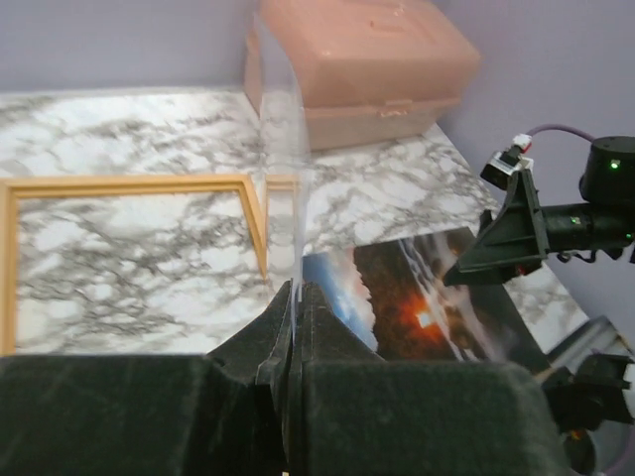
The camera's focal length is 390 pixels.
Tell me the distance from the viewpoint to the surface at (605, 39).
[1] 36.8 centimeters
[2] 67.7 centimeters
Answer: [2] 67.7 centimeters
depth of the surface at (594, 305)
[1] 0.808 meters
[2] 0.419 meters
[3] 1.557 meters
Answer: [1] 0.808 meters
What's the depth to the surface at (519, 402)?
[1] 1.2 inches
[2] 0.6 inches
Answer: [1] 1.2 inches
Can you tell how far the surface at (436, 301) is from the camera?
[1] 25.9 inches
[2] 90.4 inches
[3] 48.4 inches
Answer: [1] 25.9 inches
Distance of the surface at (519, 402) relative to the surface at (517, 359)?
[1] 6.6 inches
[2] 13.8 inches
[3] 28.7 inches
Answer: [3] 28.7 inches
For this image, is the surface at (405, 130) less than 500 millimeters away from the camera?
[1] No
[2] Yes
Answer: [1] No
